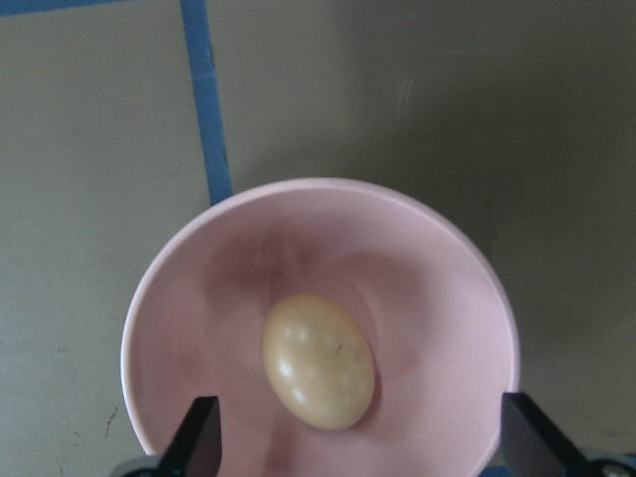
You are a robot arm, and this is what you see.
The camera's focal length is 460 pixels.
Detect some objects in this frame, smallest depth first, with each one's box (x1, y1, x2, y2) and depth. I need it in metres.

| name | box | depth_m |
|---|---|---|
| blue tape | [180, 0, 233, 204] | 0.185 |
| beige egg | [261, 294, 375, 430] | 0.185 |
| pink bowl | [121, 179, 519, 477] | 0.187 |

